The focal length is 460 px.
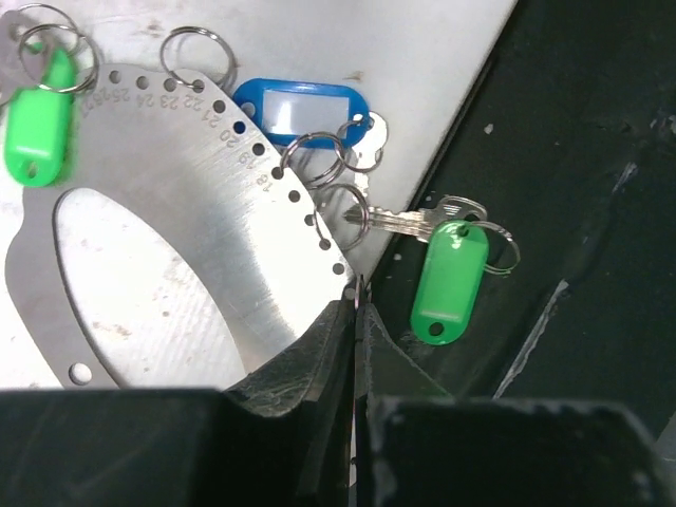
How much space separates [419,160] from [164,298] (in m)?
0.108

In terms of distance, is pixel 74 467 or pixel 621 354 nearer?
pixel 74 467

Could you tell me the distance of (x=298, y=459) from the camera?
0.055 meters

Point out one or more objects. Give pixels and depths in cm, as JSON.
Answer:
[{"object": "green-tagged key", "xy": [35, 121], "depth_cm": 16.1}, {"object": "blue-tagged key", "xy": [299, 111], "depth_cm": 16.5}]

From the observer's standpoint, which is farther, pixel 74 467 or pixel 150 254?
pixel 150 254

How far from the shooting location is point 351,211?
0.169 m

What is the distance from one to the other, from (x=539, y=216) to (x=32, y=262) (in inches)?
7.44

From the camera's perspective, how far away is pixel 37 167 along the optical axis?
16.4cm

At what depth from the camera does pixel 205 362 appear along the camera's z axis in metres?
0.179

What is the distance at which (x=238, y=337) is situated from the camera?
17.5 centimetres

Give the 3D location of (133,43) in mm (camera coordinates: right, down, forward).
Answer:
(-70, -73, 163)

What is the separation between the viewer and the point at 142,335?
178 mm

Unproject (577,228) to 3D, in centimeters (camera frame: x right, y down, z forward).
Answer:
(9.1, -0.9, 16.7)

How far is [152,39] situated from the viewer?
0.163m

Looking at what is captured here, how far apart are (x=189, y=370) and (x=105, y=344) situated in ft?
0.108

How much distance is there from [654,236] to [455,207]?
7.8 cm

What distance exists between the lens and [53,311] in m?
0.177
